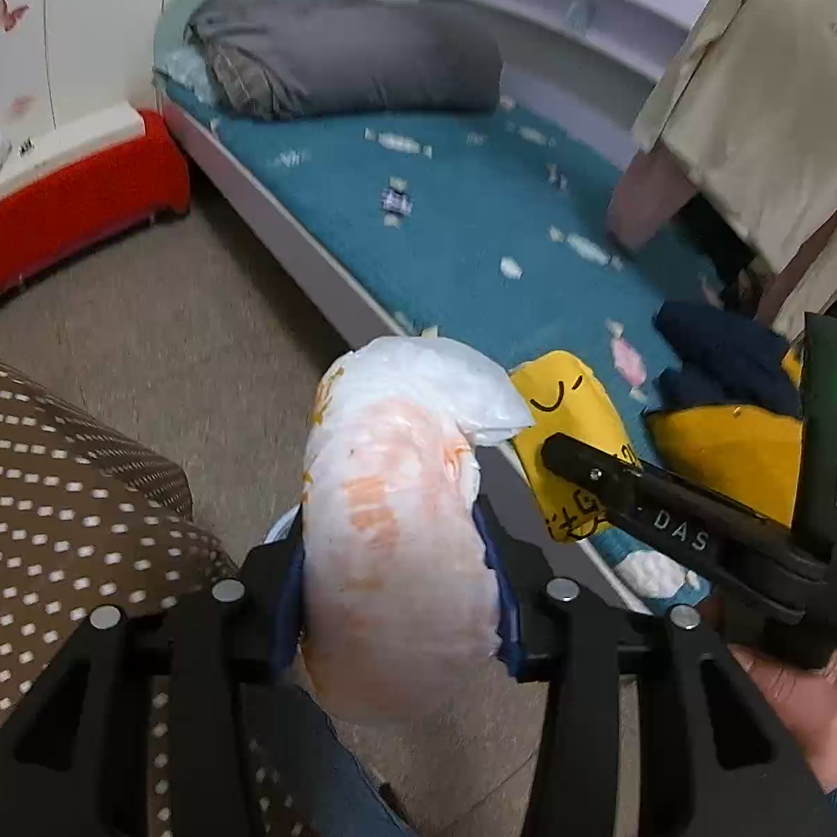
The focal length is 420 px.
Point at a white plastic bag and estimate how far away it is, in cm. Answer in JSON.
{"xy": [401, 603], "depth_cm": 8.2}
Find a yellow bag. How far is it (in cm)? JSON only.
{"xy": [566, 397], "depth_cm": 19.9}
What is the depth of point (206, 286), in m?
1.080
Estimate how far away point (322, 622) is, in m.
0.086
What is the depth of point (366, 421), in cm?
12.0
